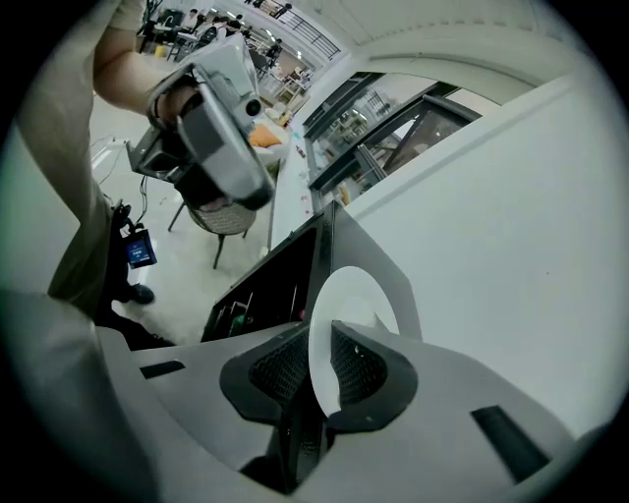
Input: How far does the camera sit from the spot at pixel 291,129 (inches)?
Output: around 83.1 inches
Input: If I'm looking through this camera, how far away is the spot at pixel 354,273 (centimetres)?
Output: around 13.4 centimetres
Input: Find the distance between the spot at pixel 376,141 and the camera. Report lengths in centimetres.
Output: around 115.2 centimetres
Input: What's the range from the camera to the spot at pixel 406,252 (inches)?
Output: around 17.7 inches
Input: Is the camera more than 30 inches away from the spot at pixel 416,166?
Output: no
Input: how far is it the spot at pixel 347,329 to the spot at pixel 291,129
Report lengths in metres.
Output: around 2.983 metres
